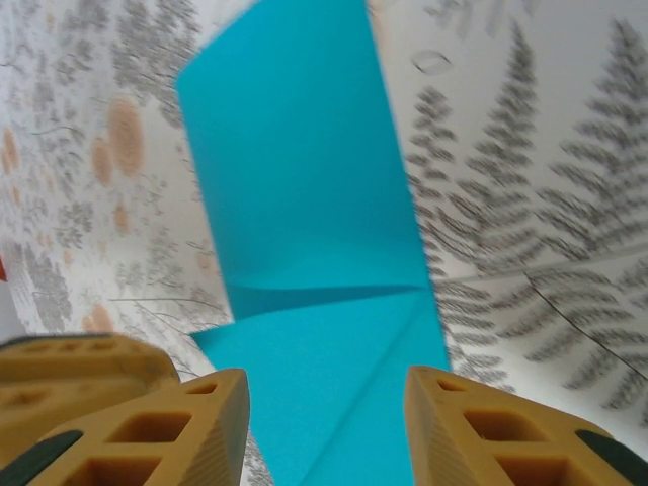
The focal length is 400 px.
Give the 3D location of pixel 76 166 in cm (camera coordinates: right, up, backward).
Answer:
(-17.5, 5.3, -27.8)

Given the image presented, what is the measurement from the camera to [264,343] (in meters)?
0.170

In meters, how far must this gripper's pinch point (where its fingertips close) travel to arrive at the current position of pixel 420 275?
0.041

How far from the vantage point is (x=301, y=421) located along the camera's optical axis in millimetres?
165

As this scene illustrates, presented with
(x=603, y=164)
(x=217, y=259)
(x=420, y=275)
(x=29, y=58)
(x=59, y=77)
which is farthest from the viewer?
(x=29, y=58)

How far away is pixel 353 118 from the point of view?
0.381 feet

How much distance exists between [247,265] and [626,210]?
0.421 ft

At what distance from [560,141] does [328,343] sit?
9.6cm

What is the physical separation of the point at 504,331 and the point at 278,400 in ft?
0.355

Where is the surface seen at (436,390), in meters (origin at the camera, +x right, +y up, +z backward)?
(0.022, -0.029, -0.078)

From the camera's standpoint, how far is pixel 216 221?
17.5cm

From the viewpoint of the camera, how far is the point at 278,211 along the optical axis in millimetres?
146

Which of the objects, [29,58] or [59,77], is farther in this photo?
[29,58]

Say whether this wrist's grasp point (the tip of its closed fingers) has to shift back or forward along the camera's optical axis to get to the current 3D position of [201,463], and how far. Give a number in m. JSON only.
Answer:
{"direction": "back", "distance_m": 0.032}

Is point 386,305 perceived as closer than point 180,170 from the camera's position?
Yes

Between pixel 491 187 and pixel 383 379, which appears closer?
pixel 491 187

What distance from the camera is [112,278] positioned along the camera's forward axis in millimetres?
277

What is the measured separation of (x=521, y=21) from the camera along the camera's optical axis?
0.083 m

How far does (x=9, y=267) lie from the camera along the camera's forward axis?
0.525 meters

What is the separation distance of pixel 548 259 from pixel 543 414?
36 mm

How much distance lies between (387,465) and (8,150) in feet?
1.496

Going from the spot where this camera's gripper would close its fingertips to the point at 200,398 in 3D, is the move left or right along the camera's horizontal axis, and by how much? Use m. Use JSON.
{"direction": "left", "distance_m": 0.024}

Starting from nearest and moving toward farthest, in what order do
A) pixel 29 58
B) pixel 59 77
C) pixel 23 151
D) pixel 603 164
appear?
pixel 603 164 < pixel 59 77 < pixel 29 58 < pixel 23 151

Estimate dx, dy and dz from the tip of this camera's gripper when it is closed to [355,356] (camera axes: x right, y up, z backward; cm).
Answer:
(1.0, -0.5, -4.3)

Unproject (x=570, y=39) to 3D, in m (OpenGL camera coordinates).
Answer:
(0.049, 0.040, -0.078)

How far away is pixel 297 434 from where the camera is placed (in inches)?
6.65

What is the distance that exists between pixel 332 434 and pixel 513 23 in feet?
0.474
